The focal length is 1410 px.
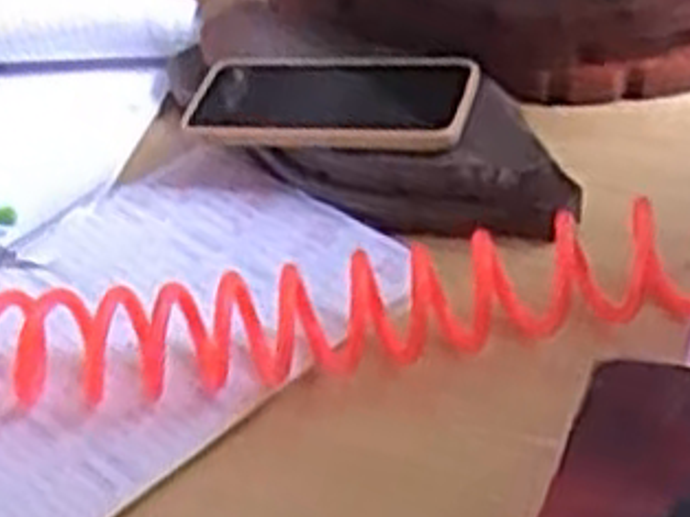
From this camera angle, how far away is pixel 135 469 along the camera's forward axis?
67.3cm

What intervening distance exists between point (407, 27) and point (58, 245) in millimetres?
265

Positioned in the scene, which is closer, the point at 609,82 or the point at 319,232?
the point at 319,232

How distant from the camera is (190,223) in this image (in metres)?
0.82

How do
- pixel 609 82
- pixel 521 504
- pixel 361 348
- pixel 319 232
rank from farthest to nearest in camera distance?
pixel 609 82 > pixel 319 232 > pixel 361 348 > pixel 521 504

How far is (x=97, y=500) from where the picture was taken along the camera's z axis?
0.66 metres

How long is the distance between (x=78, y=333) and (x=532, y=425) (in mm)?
239

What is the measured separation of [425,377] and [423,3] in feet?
0.89

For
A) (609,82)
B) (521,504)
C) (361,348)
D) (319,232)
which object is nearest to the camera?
(521,504)

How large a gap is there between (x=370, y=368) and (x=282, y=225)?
0.13 m

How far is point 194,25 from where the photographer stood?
0.99m

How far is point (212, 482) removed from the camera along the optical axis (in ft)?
2.20

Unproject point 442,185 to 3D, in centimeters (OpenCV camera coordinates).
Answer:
(5.3, -3.9, 78.4)

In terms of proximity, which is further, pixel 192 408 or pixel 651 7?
pixel 651 7

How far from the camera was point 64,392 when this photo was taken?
0.71m

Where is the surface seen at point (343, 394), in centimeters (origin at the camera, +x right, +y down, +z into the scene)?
(0.0, 6.8, 70.8)

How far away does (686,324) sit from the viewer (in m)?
0.73

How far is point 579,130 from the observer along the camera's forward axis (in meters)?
0.87

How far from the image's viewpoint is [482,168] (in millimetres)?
775

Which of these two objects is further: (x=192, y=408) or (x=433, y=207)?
(x=433, y=207)

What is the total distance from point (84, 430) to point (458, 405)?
18.6 cm

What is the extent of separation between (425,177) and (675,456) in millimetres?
302

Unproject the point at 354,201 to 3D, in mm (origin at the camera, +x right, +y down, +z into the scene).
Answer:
(5, -32, 808)
